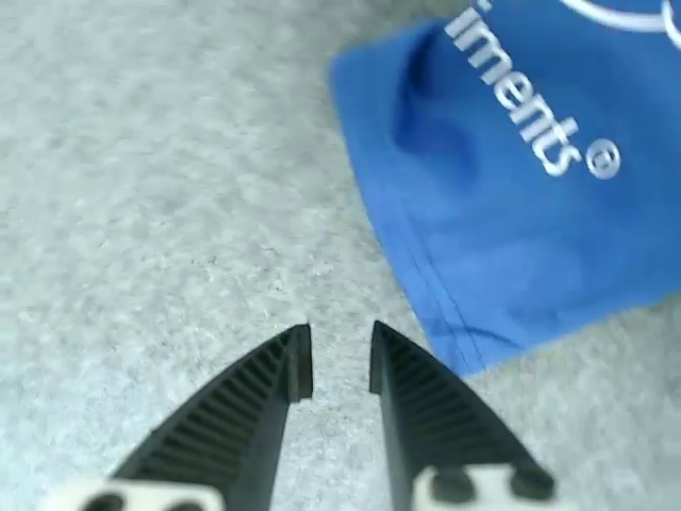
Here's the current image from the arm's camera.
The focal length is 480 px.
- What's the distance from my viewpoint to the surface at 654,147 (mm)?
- 184 millimetres
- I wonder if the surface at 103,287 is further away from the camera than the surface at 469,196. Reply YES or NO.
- YES
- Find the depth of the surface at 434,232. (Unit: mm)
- 208 millimetres
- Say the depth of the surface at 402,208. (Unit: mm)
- 208 millimetres
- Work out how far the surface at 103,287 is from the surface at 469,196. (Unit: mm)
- 178 millimetres
